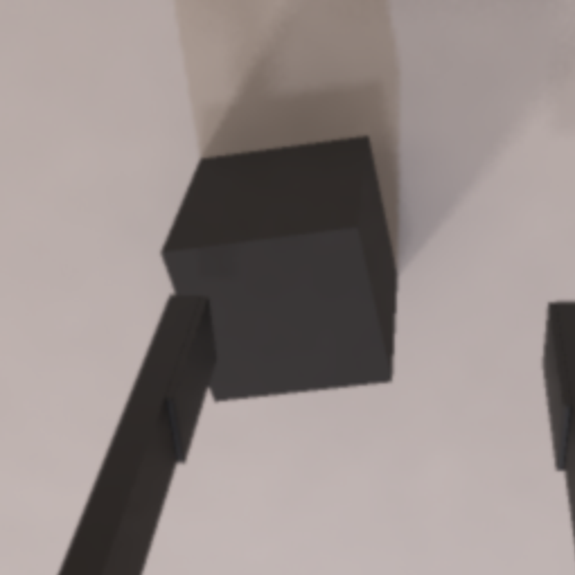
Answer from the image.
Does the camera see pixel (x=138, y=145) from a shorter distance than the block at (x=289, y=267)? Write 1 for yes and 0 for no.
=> 0
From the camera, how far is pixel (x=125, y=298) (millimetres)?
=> It's about 259 millimetres away.
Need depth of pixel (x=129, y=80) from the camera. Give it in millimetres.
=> Estimated at 223 millimetres.
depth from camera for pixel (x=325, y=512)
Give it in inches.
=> About 11.7 inches from the camera.
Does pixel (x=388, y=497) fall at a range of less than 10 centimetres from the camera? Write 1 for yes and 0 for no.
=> 0
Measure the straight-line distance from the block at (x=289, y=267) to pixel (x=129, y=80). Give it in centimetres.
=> The distance is about 6.0 centimetres.
